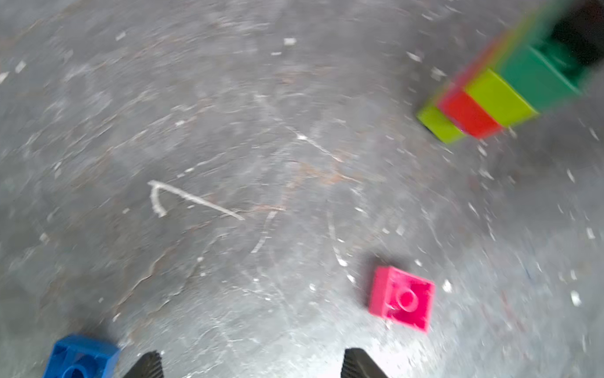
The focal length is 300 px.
[request] Camera distance of pixel (360, 253)?
[reply] 22.7 cm.
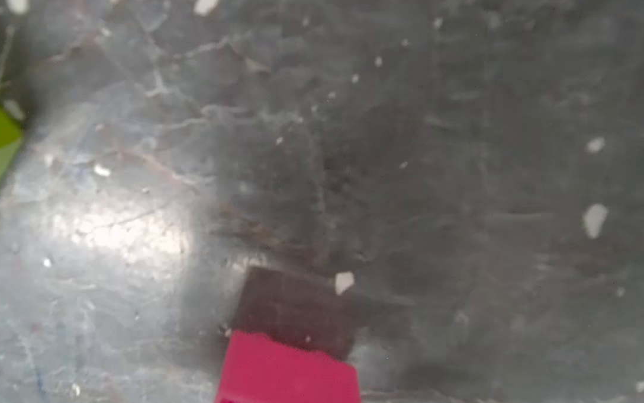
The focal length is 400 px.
[request] Camera distance of pixel (438, 277)?
[reply] 9.5 cm.
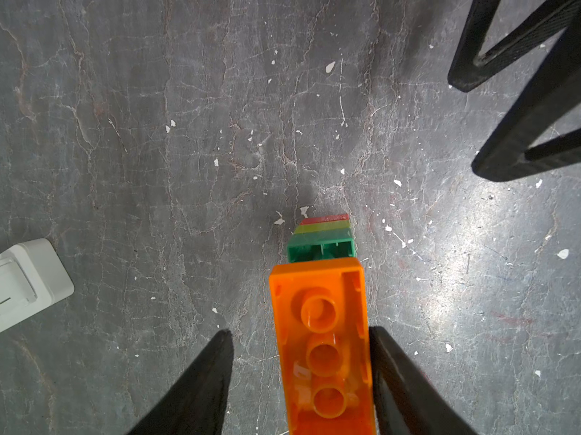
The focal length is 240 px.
[request] Camera distance of the orange lego brick seen at (323, 338)?
[reply] 8.5 cm.
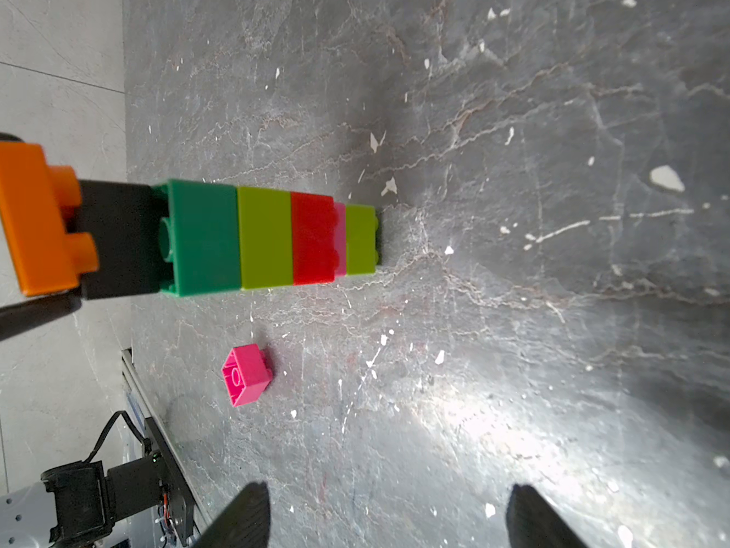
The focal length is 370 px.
[request] Camera distance of pixel (46, 250)?
[reply] 9.7 cm.
